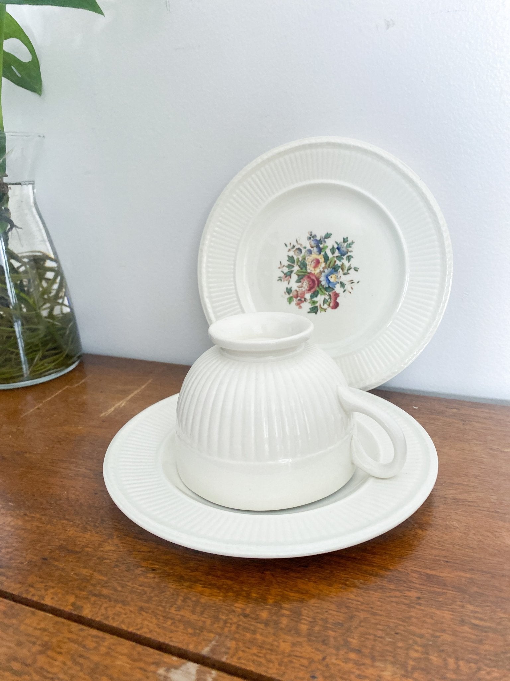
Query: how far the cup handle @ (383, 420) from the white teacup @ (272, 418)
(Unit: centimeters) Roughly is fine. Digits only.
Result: 5
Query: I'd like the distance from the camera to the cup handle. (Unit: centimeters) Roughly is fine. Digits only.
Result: 30
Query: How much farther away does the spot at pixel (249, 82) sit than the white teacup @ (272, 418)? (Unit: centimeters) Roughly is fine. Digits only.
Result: 14
